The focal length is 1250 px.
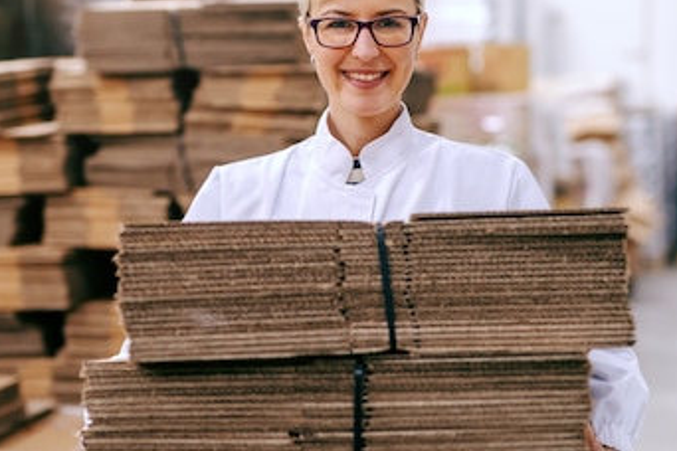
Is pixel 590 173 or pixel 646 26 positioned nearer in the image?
pixel 590 173

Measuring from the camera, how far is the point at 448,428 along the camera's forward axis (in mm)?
1844

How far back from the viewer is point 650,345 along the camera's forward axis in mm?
8874

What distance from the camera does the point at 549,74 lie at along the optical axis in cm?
1420

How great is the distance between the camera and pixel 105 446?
6.21 feet

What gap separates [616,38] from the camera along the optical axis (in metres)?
14.1

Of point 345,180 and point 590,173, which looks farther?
point 590,173

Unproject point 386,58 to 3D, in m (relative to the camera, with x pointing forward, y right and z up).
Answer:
(1.99, 0.08, 0.27)

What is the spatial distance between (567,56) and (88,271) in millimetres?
10289

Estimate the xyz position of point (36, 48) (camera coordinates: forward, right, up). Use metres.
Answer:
(5.98, -1.45, 0.85)

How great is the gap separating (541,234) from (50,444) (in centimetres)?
258

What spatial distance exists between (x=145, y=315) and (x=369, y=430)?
0.37m

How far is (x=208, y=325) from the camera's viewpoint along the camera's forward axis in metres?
1.82

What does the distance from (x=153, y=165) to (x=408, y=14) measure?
105 inches

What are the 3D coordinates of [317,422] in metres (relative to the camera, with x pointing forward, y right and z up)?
(1.85, -0.03, -0.29)

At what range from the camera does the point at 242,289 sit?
1.83 meters

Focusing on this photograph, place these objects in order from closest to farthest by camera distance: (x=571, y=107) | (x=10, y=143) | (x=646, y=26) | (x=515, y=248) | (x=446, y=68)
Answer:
1. (x=515, y=248)
2. (x=10, y=143)
3. (x=446, y=68)
4. (x=571, y=107)
5. (x=646, y=26)

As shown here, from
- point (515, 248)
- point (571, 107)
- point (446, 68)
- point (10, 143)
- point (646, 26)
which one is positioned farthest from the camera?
point (646, 26)

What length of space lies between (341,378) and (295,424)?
0.10m

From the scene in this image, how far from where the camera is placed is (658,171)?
1268 centimetres

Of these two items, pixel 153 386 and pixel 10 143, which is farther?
pixel 10 143

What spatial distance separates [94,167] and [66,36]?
1.50 meters

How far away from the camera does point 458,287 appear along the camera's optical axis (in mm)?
1840
